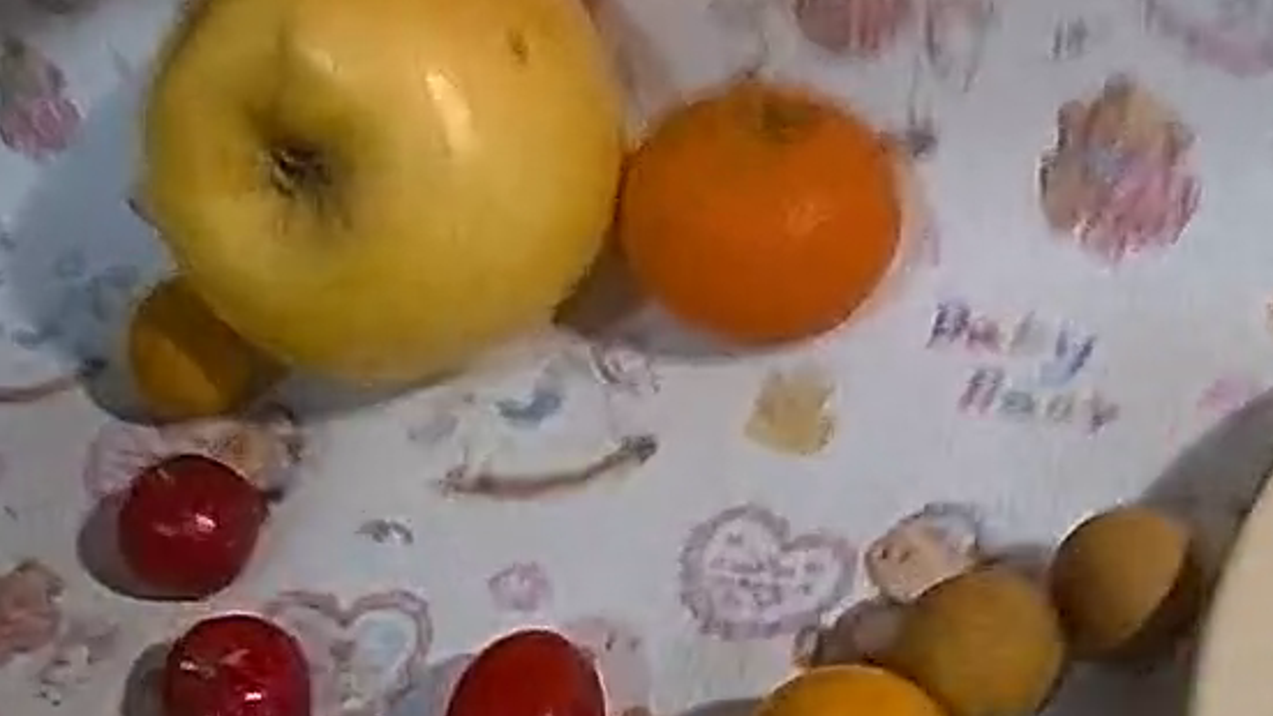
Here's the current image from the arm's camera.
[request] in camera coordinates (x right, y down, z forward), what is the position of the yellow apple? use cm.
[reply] (-4.3, -4.4, 21.6)
